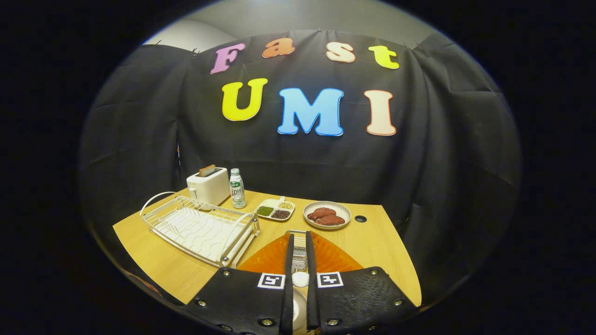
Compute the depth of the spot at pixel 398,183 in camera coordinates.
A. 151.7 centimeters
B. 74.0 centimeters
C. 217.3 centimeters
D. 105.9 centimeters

B

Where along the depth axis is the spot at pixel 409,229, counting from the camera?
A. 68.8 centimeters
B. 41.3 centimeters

A

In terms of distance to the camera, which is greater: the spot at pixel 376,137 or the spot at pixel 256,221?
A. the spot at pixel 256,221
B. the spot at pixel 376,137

B

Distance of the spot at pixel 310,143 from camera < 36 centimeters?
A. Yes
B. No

B

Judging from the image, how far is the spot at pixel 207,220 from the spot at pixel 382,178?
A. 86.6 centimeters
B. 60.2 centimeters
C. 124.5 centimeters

A

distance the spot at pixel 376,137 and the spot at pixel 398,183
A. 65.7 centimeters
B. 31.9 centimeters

B

